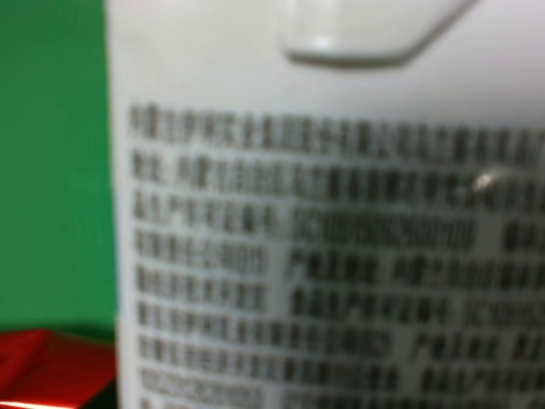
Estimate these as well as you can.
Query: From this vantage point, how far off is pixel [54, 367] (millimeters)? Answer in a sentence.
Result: Pixel [54, 367] lies at roughly 213 millimeters from the camera.
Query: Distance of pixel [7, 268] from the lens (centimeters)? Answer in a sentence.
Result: From the lens, pixel [7, 268] is about 27.9 centimeters away.
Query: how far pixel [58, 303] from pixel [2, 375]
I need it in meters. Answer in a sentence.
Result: The segment joining pixel [58, 303] and pixel [2, 375] has a length of 0.066 meters.
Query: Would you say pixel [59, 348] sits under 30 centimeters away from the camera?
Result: yes
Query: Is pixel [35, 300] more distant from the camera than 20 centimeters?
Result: yes
